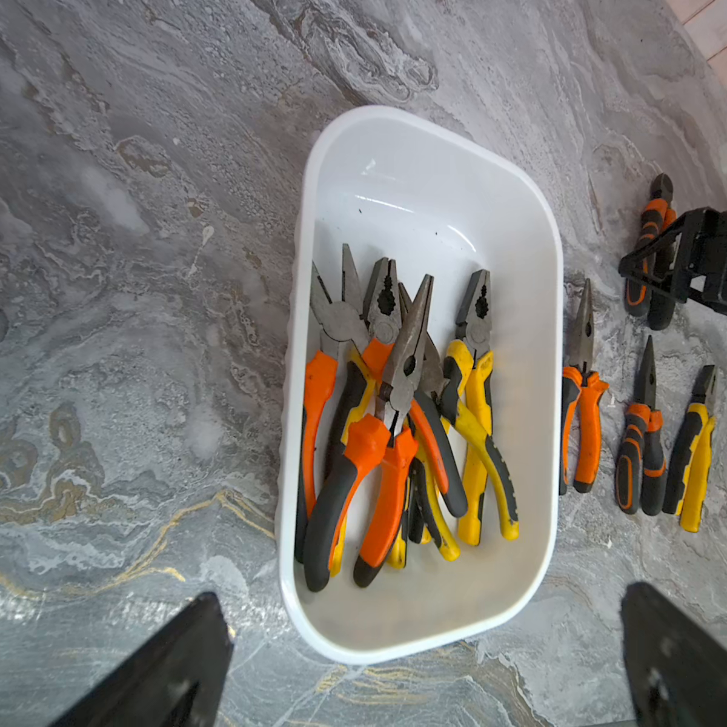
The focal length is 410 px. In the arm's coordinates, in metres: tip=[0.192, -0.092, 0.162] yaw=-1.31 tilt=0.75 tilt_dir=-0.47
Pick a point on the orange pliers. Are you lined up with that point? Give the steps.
Orange pliers: pixel (581, 392)
Going straight down, the gripper lands at: (293, 497)
Offset right in the picture ~ 0.231 m
Offset up in the picture ~ 0.049 m
Picture right, in the arm's axes = (cos(yaw), sin(yaw)) = (cos(-1.31), sin(-1.31)) = (0.258, -0.966)
Picture up, in the arm's axes = (-sin(yaw), cos(yaw)) = (0.966, 0.258)
Move = offset right * picture right + offset up * picture up = 0.231 * (0.258, -0.966) + 0.049 * (0.966, 0.258) = (0.107, -0.211) m
Target = tip + move = (0.192, -0.092) + (0.107, -0.211) = (0.299, -0.303) m
Distance to move = sqrt(0.107**2 + (-0.211)**2) = 0.237 m
Lined up (within 0.02 m)? 0.237 >= 0.02, so no
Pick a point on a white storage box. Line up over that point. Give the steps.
White storage box: pixel (408, 192)
Going straight down, the gripper lands at: (293, 497)
Offset right in the picture ~ 0.072 m
Offset up in the picture ~ 0.167 m
Picture right, in the arm's axes = (cos(yaw), sin(yaw)) = (cos(-1.31), sin(-1.31)) = (0.258, -0.966)
Picture up, in the arm's axes = (-sin(yaw), cos(yaw)) = (0.966, 0.258)
Move = offset right * picture right + offset up * picture up = 0.072 * (0.258, -0.966) + 0.167 * (0.966, 0.258) = (0.180, -0.026) m
Target = tip + move = (0.192, -0.092) + (0.180, -0.026) = (0.372, -0.118) m
Distance to move = sqrt(0.180**2 + (-0.026)**2) = 0.182 m
Lined up before moving (within 0.02 m)? 0.182 >= 0.02, so no
